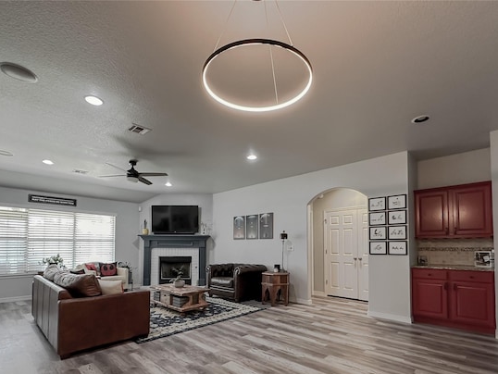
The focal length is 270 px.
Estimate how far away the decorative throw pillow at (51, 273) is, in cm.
412.5
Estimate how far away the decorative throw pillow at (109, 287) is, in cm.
353.9
